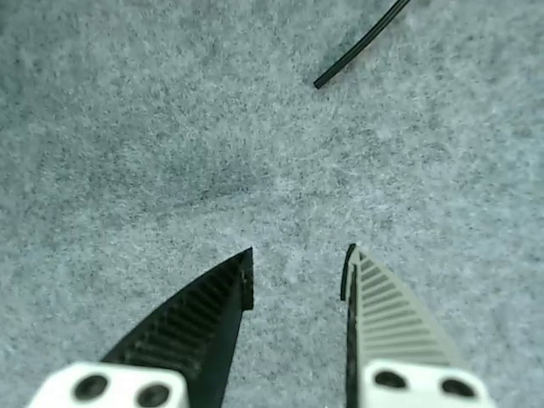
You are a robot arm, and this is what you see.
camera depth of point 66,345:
0.200m
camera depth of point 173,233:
0.173m
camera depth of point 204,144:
0.159m
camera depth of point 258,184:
0.161m
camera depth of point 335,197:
0.157m
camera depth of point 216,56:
0.149m
